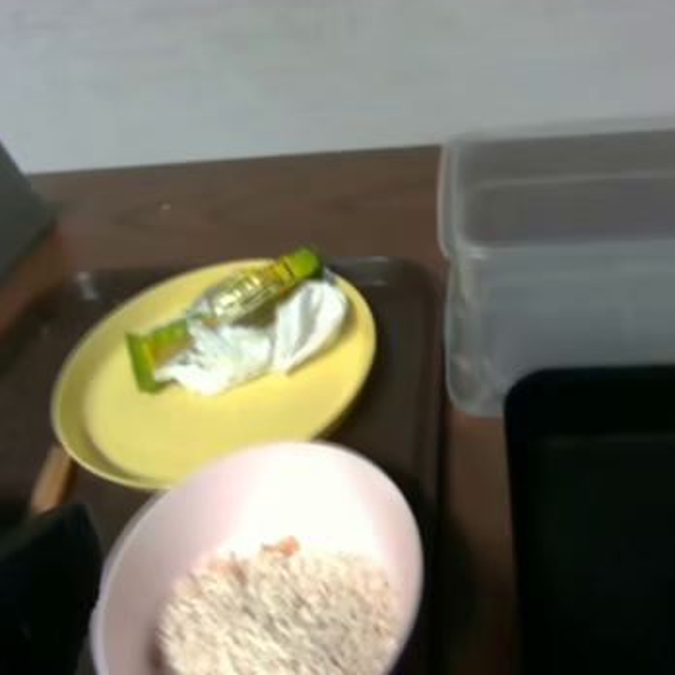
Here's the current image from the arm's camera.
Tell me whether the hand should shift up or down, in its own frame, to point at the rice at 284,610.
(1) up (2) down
(2)
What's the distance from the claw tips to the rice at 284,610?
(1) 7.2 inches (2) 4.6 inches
(1)
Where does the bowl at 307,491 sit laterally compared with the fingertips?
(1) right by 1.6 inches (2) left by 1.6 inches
(2)
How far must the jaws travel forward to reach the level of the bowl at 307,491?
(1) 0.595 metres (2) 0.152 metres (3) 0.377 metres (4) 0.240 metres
(2)
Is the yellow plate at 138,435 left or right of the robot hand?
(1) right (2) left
(2)
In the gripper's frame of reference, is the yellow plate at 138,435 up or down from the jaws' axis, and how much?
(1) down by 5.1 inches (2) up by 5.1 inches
(1)
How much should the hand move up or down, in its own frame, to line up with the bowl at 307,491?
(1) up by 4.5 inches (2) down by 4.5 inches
(2)
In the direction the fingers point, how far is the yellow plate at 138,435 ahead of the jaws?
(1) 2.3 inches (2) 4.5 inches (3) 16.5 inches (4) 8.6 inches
(4)
